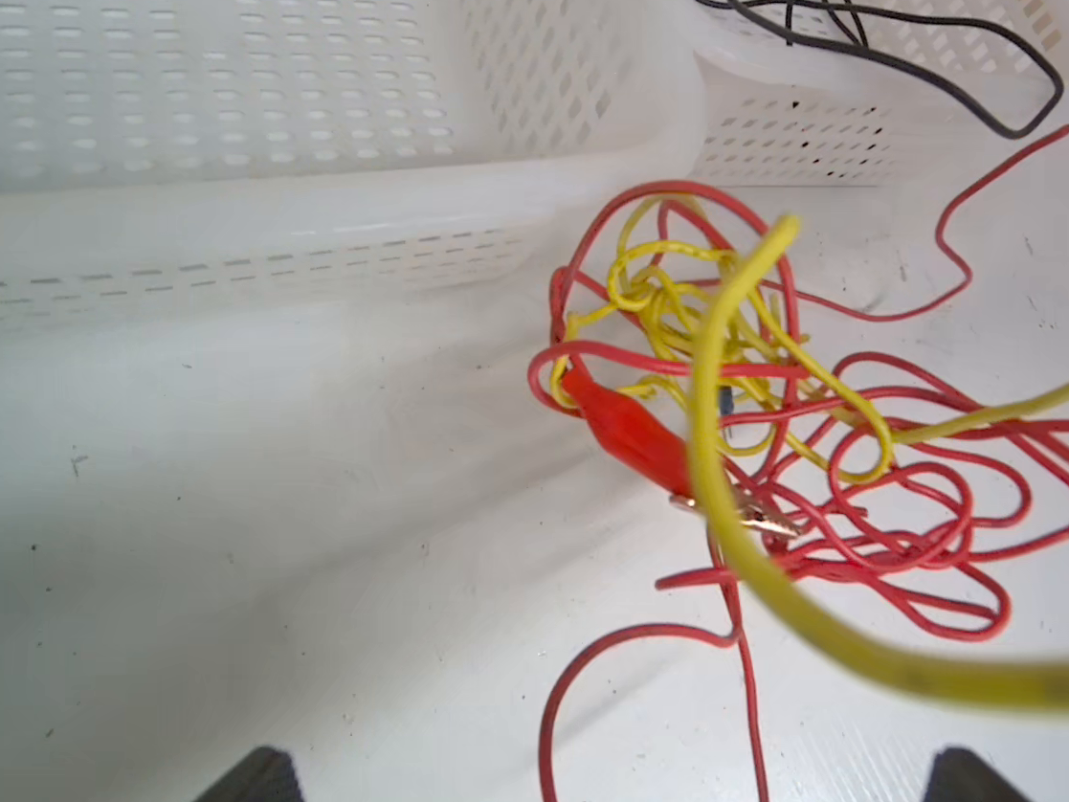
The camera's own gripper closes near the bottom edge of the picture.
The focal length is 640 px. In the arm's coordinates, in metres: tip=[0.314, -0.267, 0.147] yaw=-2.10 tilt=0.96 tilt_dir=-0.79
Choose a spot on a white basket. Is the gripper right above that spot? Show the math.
White basket: pixel (345, 41)
Where the gripper would land: (468, 769)
Offset right in the image ≈ -0.079 m
Offset up in the image ≈ 0.266 m
Image right, in the arm's axes = (cos(yaw), sin(yaw)) = (cos(-2.10), sin(-2.10)) = (-0.505, -0.863)
Image up, in the arm's axes = (-sin(yaw), cos(yaw)) = (0.863, -0.505)
Move = offset right × image right + offset up × image up = -0.079 × (-0.505, -0.863) + 0.266 × (0.863, -0.505) = (0.269, -0.066) m
Target = tip + move = (0.314, -0.267) + (0.269, -0.066) = (0.583, -0.333) m
Length of the move = √(0.269² + (-0.066)²) = 0.277 m
Lined up (within 0.02 m)? 0.277 ≥ 0.02, so no
